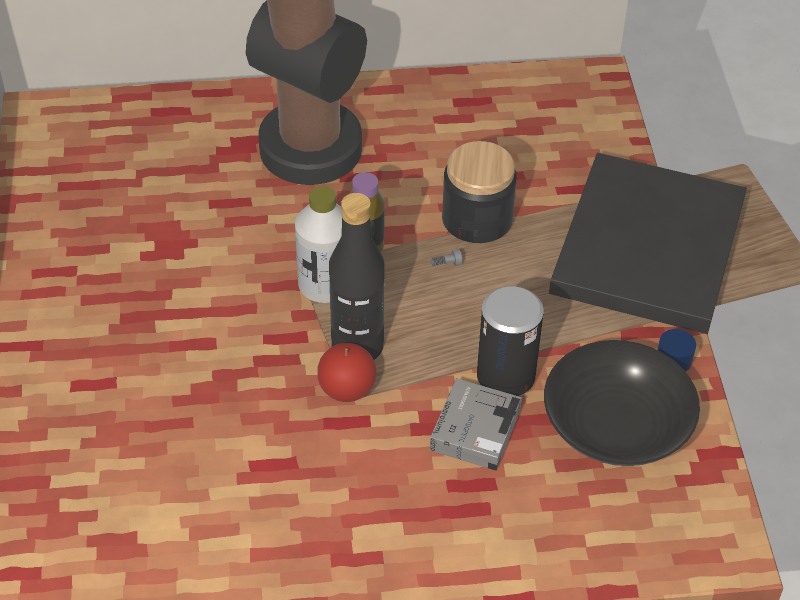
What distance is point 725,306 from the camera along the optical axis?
275.1 cm

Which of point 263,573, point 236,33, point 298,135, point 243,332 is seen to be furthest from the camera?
point 236,33

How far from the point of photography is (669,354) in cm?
178.8

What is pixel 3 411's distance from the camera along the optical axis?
1761 mm

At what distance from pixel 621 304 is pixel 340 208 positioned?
0.346m

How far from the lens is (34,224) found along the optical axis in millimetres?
1947

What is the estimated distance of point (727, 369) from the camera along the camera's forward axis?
104.73 inches

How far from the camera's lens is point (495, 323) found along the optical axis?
1.691 metres

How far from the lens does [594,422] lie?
5.764 feet

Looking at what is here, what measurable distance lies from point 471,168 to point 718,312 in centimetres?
99.7

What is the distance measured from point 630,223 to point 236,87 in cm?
56.4

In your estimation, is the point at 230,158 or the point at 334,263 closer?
the point at 334,263

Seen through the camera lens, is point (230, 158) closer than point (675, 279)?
No

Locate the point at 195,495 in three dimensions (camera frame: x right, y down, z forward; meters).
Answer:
(-0.217, 0.208, 1.692)

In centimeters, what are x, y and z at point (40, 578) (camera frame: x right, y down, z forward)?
(-36.6, 28.4, 162.4)

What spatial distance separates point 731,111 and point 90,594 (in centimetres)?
186.7

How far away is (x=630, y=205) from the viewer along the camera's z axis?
6.367ft
